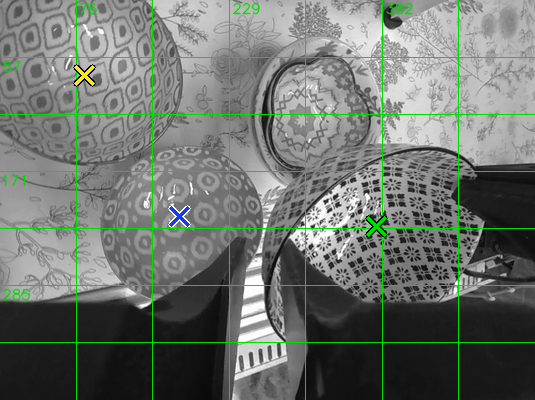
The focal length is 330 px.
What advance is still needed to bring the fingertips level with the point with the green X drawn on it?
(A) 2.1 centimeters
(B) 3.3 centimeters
B
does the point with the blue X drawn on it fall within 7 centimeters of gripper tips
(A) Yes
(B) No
B
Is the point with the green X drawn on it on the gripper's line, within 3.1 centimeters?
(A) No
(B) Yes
A
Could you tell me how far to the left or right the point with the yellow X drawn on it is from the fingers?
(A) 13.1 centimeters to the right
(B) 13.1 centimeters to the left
B
